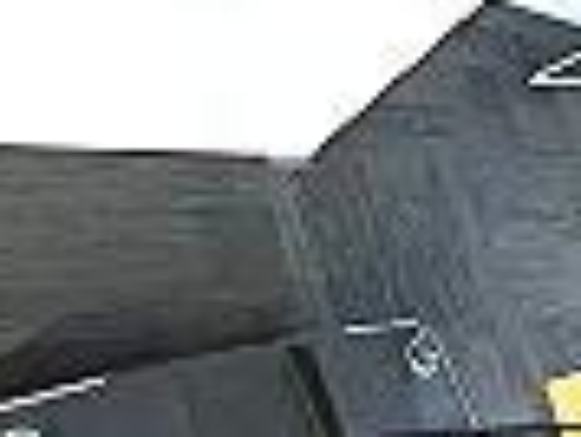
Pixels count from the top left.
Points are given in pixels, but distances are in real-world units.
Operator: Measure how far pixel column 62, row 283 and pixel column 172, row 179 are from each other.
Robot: 28.6 cm
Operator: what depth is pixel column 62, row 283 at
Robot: 89.5 cm
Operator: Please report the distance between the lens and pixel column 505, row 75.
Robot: 187.0 cm
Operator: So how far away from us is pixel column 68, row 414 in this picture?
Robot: 57.3 cm
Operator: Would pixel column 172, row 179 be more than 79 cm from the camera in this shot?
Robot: yes
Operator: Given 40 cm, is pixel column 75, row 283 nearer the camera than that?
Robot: no
